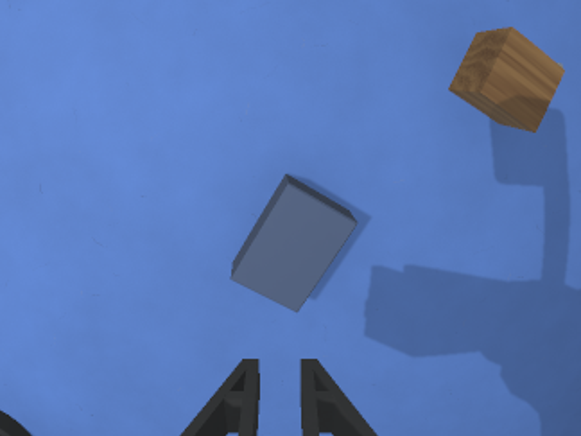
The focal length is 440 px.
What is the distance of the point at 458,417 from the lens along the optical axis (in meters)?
0.30

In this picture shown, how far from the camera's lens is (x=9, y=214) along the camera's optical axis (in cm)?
22.9

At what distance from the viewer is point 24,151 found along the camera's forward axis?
0.22 metres

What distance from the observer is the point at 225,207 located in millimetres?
239

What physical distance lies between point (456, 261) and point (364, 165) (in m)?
0.09

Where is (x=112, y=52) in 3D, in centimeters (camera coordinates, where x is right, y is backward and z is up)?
(-9.4, -20.9, 8.9)

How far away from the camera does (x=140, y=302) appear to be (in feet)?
0.83

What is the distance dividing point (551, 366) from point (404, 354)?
14.0cm

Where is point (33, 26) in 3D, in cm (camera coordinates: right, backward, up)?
(-14.2, -19.8, 11.0)

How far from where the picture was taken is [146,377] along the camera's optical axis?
27.0 centimetres

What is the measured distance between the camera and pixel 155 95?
0.22 m

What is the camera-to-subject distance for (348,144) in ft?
0.77

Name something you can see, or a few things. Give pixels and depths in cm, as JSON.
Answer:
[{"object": "cube", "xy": [508, 78], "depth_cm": 18.8}, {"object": "block", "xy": [293, 244], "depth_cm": 22.1}]
